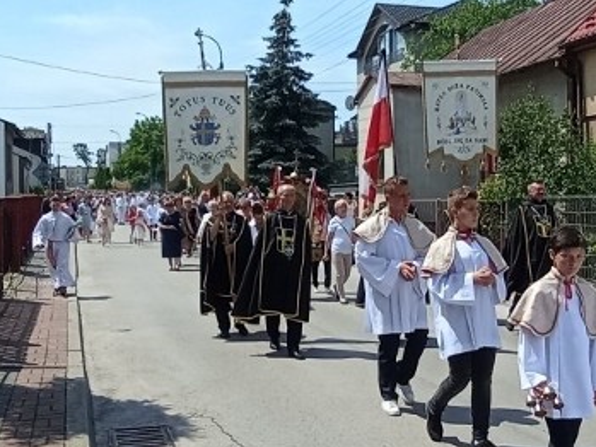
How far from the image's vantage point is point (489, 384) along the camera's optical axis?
22.2 ft

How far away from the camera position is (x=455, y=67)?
18710mm

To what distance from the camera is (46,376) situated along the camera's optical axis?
375 inches

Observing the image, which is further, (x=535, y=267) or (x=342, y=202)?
(x=342, y=202)

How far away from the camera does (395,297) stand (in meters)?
8.09

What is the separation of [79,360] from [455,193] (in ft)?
16.6

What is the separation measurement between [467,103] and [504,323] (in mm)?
6461

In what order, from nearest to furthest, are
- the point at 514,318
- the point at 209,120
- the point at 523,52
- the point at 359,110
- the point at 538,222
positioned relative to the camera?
the point at 514,318
the point at 538,222
the point at 209,120
the point at 523,52
the point at 359,110

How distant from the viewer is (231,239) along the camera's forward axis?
12632 millimetres

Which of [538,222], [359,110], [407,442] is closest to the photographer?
[407,442]

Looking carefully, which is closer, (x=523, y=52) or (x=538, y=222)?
(x=538, y=222)

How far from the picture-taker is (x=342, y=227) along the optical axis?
16445mm

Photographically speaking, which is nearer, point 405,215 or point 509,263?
point 405,215

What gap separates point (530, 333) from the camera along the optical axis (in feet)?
18.6

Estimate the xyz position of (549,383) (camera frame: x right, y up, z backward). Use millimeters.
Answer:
(1380, -877, -5596)

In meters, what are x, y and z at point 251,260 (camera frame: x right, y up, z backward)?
(-0.52, -0.41, -11.47)

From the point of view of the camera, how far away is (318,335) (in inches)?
506

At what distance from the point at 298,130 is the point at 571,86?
24.5m

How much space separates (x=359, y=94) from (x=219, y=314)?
73.8 ft

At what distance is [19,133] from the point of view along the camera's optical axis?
2637 inches

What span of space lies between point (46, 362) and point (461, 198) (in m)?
5.26

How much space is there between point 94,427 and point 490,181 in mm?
14407

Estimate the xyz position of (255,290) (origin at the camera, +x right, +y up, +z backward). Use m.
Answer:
(-0.47, -0.75, -11.29)
